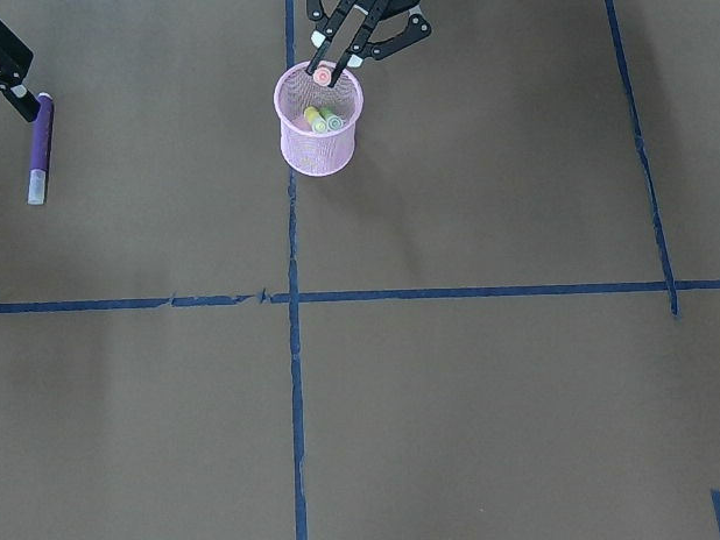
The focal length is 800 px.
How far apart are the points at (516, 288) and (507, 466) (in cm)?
18.1
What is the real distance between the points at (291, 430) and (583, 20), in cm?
60.8
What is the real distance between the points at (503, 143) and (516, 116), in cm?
3.8
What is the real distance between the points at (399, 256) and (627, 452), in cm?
29.5
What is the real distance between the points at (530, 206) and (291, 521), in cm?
41.2
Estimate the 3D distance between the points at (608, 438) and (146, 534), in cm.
44.9
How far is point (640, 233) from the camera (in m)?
0.88
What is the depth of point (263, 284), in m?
0.84
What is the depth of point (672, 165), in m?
0.92
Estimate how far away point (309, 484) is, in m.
0.76
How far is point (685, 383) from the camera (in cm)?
81.5
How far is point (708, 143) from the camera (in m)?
0.93
